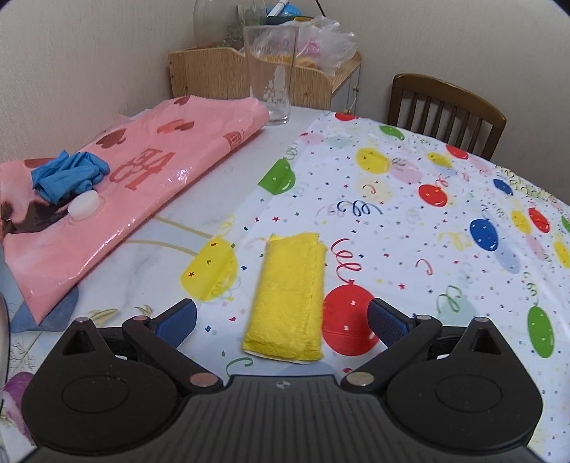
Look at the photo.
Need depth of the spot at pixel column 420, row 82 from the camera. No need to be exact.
0.71 m.
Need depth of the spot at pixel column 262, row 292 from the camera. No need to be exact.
0.16 m.
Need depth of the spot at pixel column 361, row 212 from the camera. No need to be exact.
0.22 m.
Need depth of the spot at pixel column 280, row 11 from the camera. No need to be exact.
0.58 m.
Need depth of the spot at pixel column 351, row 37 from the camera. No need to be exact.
0.47 m.
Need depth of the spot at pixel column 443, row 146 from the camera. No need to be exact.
0.33 m.
